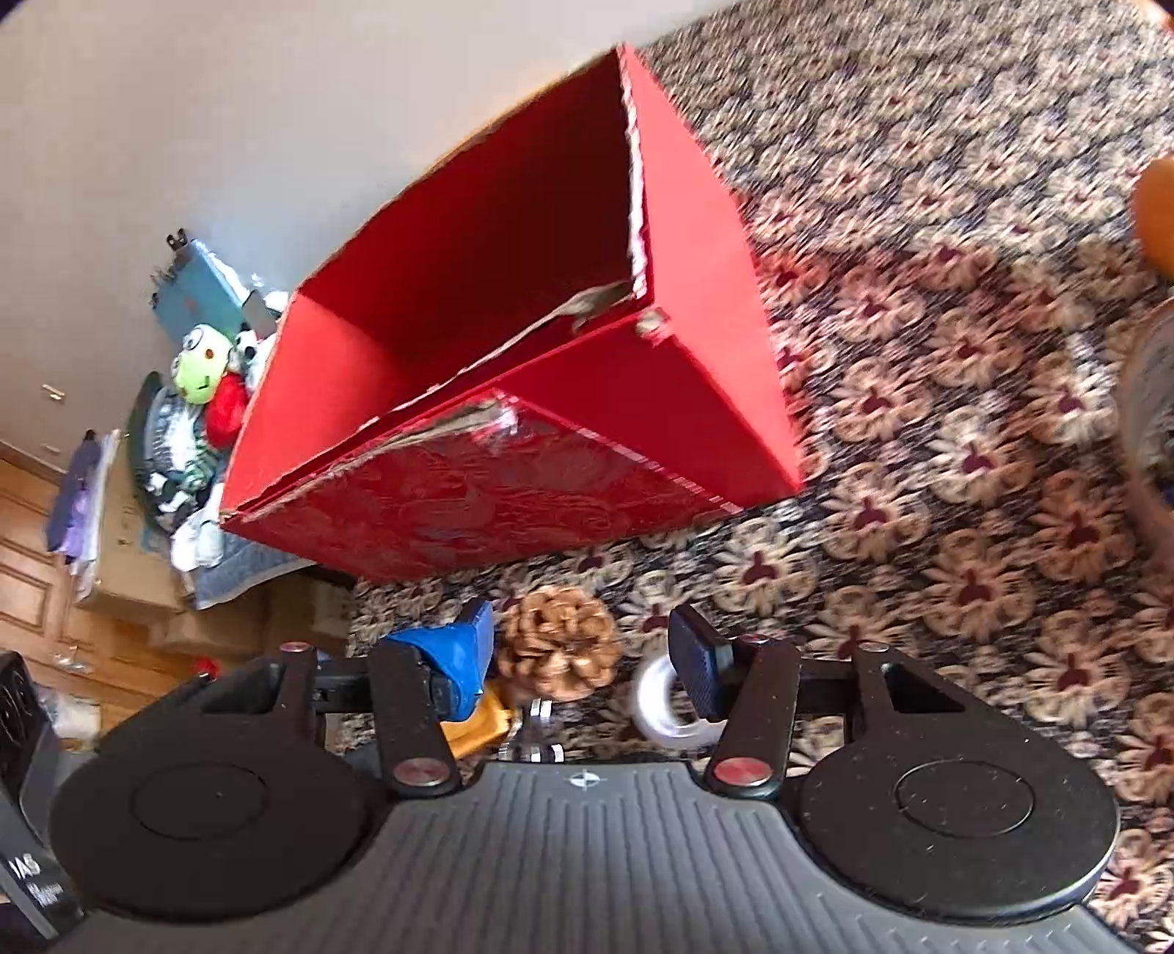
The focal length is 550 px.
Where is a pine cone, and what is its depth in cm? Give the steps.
Pixel: (560, 650)
Edge pixels: (550, 698), (571, 587)
Size in the image = √((571 − 550)² + (698 − 587)²) = 113 px
Actual size ≈ 4.6 cm
Depth = focal length × actual size / size in the image = 550 × 4.6 / 113 = 22.4 cm
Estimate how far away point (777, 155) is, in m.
0.281
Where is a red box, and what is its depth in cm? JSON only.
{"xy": [532, 359], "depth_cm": 13.2}
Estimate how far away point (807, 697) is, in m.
0.080
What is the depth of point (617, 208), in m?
0.257
